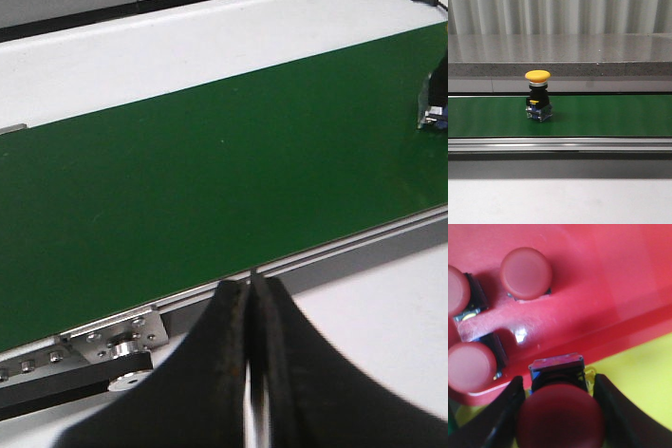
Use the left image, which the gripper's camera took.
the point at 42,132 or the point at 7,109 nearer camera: point at 42,132
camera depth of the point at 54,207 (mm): 297
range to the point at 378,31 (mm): 469
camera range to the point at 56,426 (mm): 302
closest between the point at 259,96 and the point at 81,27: point at 259,96
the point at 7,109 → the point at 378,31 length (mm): 369
